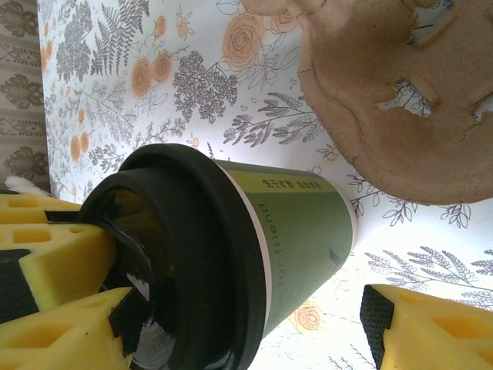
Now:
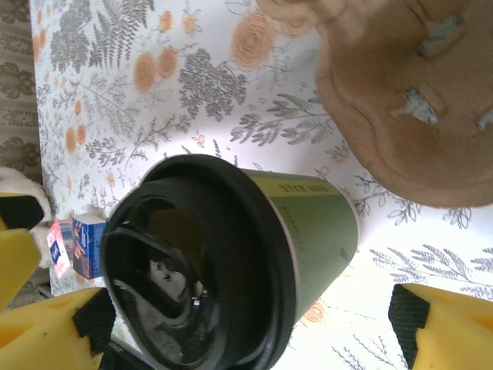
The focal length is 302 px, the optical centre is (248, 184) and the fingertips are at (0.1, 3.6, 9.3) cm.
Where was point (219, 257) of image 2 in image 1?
[178, 258]
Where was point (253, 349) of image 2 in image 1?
[222, 355]
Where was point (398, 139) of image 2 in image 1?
[386, 132]
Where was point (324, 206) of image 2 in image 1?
[314, 205]
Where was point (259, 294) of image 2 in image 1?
[223, 299]
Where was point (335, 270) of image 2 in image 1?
[322, 274]
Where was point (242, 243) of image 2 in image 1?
[204, 243]
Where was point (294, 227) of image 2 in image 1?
[271, 226]
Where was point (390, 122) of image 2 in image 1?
[376, 115]
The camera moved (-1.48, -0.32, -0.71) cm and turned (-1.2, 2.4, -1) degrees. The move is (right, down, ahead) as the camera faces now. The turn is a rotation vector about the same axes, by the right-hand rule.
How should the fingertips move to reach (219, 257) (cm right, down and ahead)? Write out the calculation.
In image 1: (178, 258)
Lens distortion: small
Corrected for the turn = (178, 258) rotated by (1.2, -2.4, 1) degrees = (164, 251)
Parallax in x = 164 - 219 = -55 px
Pixels from centre = 164 - 248 = -84 px
Depth = (focal length · move right - pixels from centre · move ahead) / parallax = (302 · (-1.48) - (-84) · (-0.71)) / (-55) = (-446.96 - 59.64) / (-55) = -506.6 / (-55) = 9.2 cm
Right of the camera = (x - centre x) · depth / focal length = (219 - 248) · 9.2 / 302 = -0.9 cm
Down from the camera = (y - centre y) · depth / focal length = (257 - 184) · 9.2 / 302 = 2.2 cm
From the fingertips = (right, down, depth) - fingertips = (-0.9, 2.2, 9.2) - (0.1, 3.6, 9.3) = (-1.0, -1.4, -0.1) cm
If I closed now, would that point be between the fingertips? maybe
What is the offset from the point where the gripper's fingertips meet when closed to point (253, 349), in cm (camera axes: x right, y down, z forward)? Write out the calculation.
In image 1: (222, 355)
Lens distortion: small
Corrected for the turn = (222, 355) rotated by (1.2, -2.4, 1) degrees = (207, 347)
Parallax in x = 207 - 253 = -46 px
Pixels from centre = 207 - 248 = -41 px
Depth = (focal length · move right - pixels from centre · move ahead) / parallax = (302 · (-1.48) - (-41) · (-0.71)) / (-46) = (-446.96 - 29.11) / (-46) = -476.07 / (-46) = 10.3 cm
Right of the camera = (x - centre x) · depth / focal length = (253 - 248) · 10.3 / 302 = 0.2 cm
Down from the camera = (y - centre y) · depth / focal length = (349 - 184) · 10.3 / 302 = 5.6 cm
From the fingertips = (right, down, depth) - fingertips = (0.2, 5.6, 10.3) - (0.1, 3.6, 9.3) = (0.1, 2.0, 1.0) cm
If I closed now, would that point be between the fingertips? no
